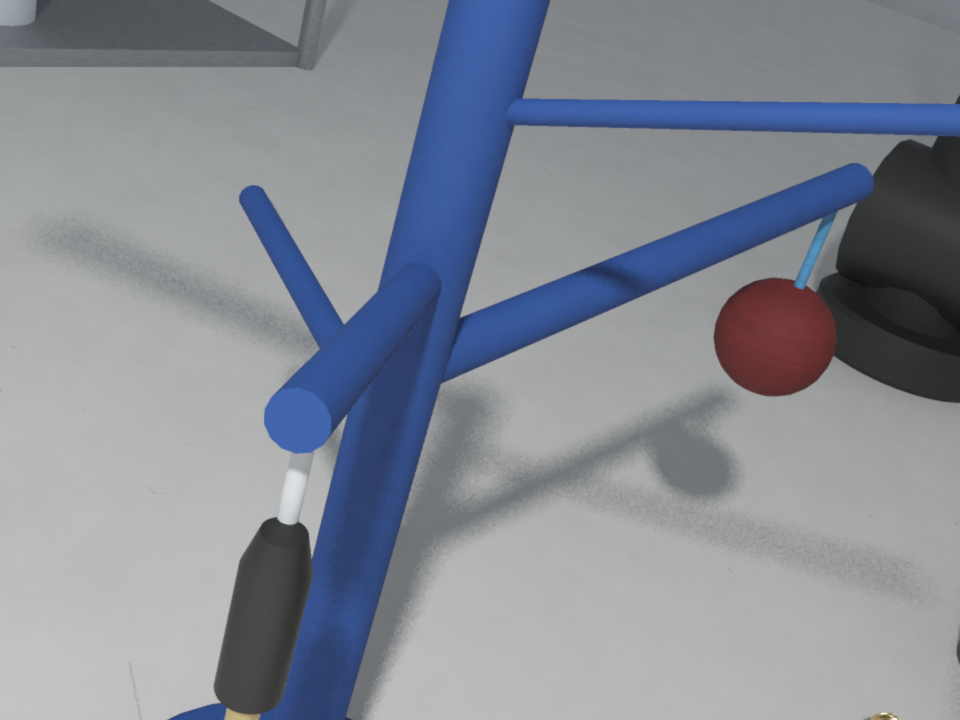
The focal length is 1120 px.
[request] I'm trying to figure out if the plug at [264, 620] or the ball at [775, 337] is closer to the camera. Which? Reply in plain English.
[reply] The plug, it seems.
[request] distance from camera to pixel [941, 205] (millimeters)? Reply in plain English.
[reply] That's 745 millimetres.
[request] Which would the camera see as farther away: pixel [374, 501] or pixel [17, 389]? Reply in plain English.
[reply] Pixel [17, 389] lies farther out.
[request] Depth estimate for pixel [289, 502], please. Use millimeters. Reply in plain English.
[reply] Estimated at 166 millimetres.
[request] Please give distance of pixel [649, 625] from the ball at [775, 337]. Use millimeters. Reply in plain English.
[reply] Around 166 millimetres, point to point.
